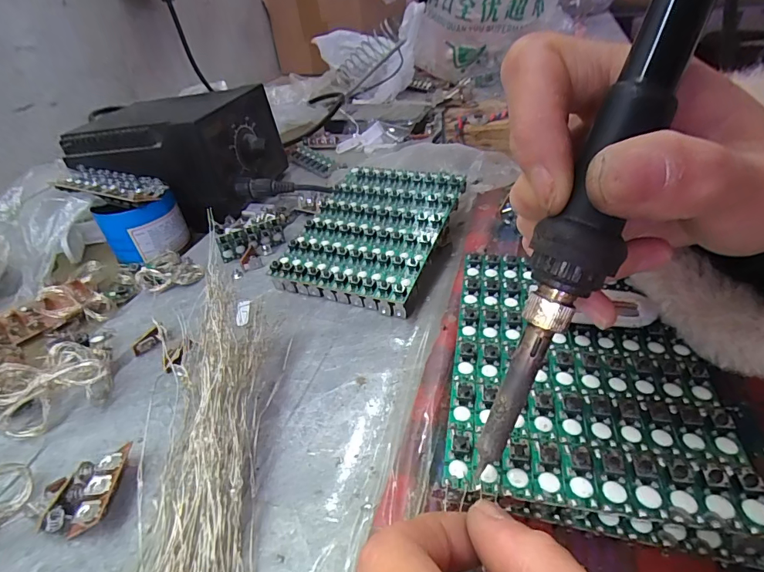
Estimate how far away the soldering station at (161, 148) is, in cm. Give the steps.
Edge pixels: (63, 161), (288, 161)
Actual span: about 19.7 cm
Apparent span = 288 - 63 = 225 px
Focal length: about 430 px
Distance = focal length * actual span / apparent span = 430 * 19.7 / 225 = 37.6 cm
